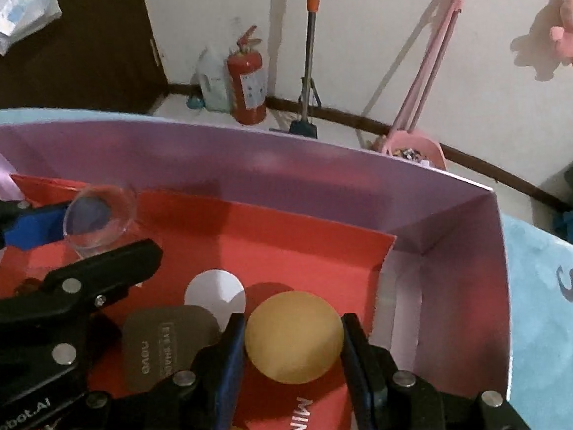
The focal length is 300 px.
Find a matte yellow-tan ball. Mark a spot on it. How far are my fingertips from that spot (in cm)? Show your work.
Where the fingertips would meet: at (295, 328), depth ≈ 12.9 cm
Matte yellow-tan ball: at (294, 335), depth ≈ 10.9 cm
Forward = object depth - fingertip depth = 10.9 - 12.9 = -2.0 cm
Right of the fingertips ≈ 0.0 cm
Down from the fingertips ≈ -0.3 cm
Total distance = √(forward² + right² + down²) = √((-2.0)² + 0.0² + (-0.3)²) = 2.0 cm
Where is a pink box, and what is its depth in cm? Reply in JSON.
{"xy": [243, 160], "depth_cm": 11.7}
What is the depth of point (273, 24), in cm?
82.9
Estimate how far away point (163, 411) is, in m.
0.06
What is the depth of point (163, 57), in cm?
104.5
